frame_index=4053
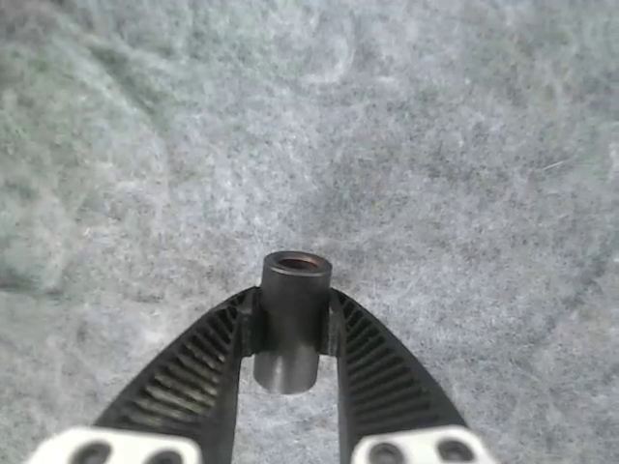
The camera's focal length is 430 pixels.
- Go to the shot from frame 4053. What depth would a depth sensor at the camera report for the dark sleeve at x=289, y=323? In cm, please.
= 11.7
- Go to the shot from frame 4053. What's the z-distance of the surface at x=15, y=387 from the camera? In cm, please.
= 16.0
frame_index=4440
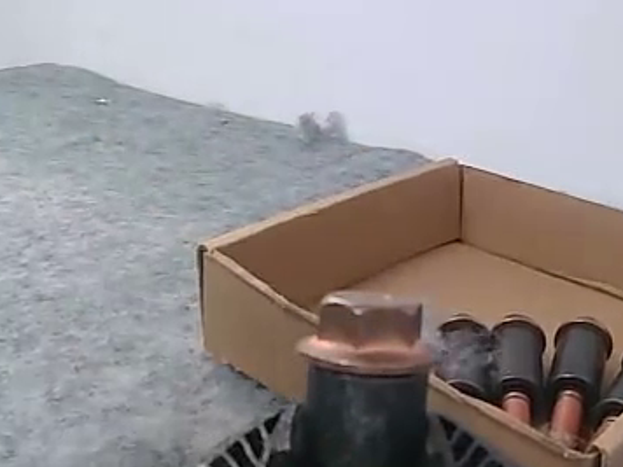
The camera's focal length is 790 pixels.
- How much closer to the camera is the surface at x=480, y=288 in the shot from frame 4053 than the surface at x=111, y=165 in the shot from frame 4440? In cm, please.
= 31.7
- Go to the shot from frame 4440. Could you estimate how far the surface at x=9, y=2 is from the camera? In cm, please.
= 69.0
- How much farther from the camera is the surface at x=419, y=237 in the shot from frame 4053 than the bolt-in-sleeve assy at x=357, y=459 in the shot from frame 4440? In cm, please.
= 3.3
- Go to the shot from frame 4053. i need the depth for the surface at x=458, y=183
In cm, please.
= 13.9
